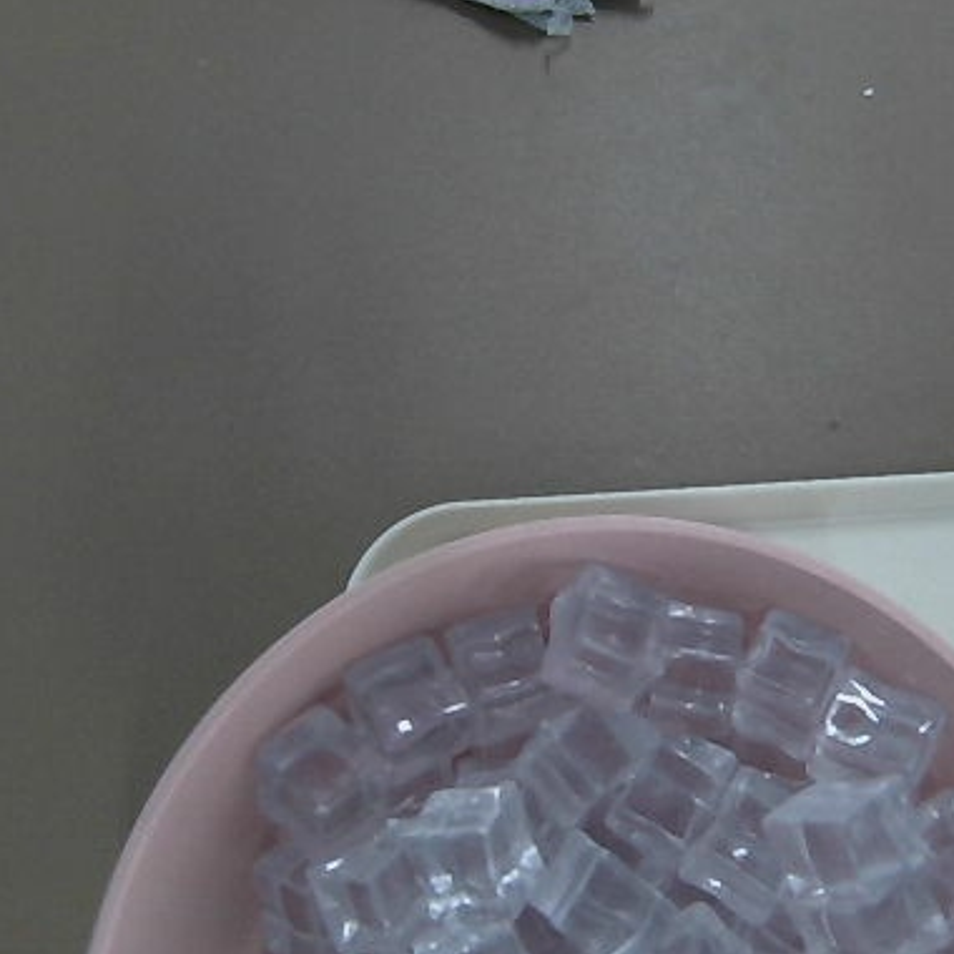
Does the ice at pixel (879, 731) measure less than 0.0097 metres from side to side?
No.
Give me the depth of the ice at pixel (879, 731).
~0.251 metres.
